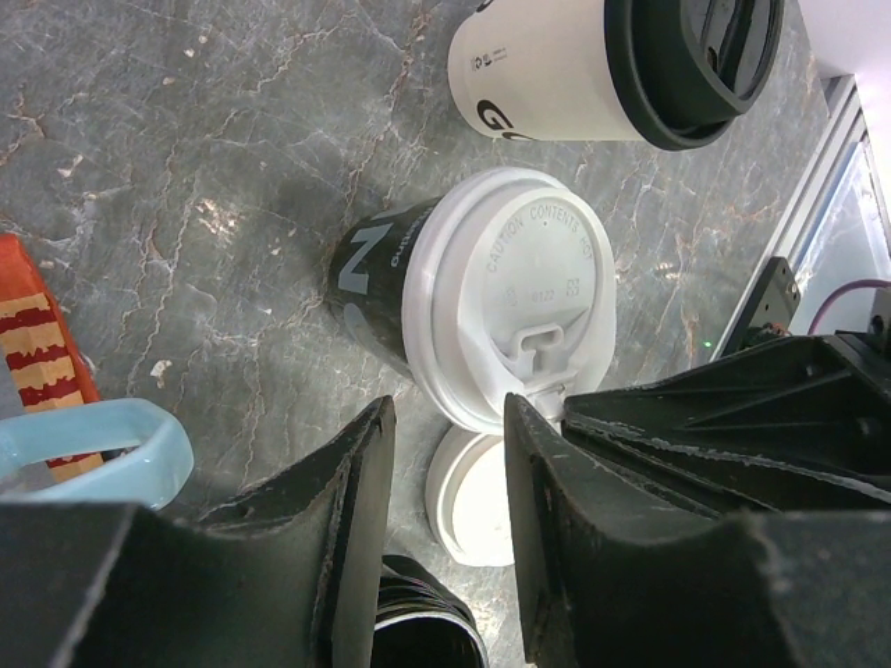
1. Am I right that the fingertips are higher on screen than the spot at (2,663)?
Yes
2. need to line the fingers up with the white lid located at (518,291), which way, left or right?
Right
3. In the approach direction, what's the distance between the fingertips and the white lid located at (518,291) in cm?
3.7 cm
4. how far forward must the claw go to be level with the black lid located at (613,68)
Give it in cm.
10.1 cm
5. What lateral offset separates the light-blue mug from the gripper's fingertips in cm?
Left: 8.4 cm
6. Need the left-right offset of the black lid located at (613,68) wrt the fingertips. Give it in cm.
Right: 5.5 cm
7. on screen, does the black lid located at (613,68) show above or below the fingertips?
Above
